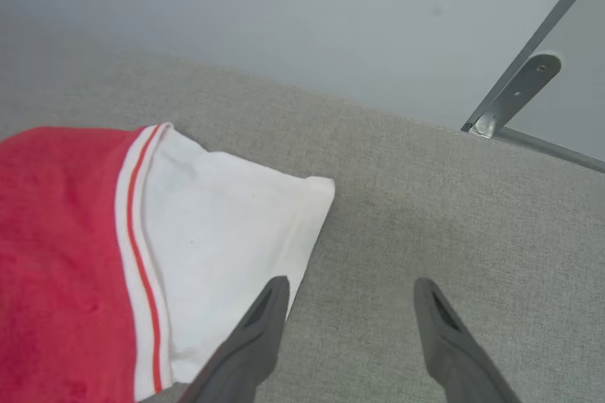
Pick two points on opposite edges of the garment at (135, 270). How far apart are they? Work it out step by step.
Real size ≈ 16.4 cm
Opposite edges: (135, 131), (135, 402)
Apparent size = 402 - 131 = 271 px
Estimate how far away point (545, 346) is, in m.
0.210
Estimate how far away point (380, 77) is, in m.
0.402
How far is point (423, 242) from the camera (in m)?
0.218
